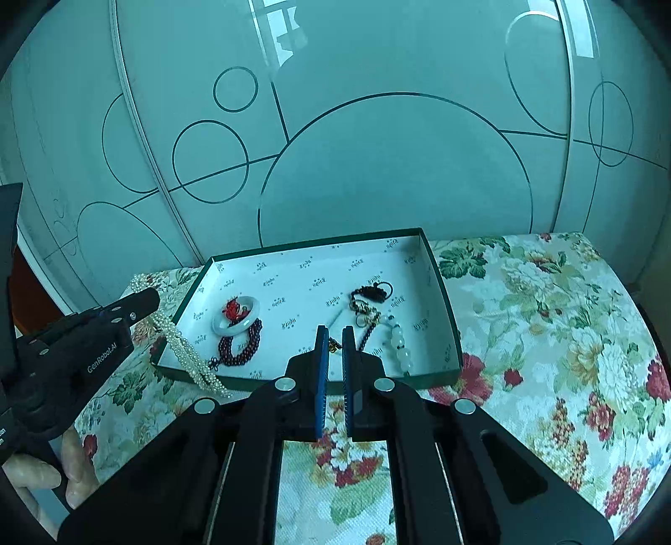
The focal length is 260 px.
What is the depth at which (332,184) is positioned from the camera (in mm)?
370

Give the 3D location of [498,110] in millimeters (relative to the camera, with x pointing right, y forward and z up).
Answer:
(232, 260, 228)

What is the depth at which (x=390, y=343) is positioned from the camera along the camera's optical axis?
0.25 m

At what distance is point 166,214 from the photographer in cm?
42.8

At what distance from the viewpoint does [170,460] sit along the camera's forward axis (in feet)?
0.15

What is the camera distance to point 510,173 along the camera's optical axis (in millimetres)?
319

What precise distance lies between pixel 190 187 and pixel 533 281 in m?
0.55

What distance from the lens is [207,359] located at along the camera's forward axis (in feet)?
0.90

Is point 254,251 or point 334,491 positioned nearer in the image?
point 334,491

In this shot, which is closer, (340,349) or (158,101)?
(340,349)

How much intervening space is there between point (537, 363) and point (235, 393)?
0.31 metres

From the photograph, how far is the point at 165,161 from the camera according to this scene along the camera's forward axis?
35.3cm

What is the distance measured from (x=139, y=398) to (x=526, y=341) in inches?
18.45

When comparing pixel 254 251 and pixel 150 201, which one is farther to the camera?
pixel 150 201

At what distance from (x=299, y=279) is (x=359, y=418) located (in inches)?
11.57

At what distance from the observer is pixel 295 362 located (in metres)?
0.10

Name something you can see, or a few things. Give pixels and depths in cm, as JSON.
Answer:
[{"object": "green box", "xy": [430, 297], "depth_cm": 28.2}]

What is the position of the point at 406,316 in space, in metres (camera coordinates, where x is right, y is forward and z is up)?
(0.077, 0.271, -0.050)
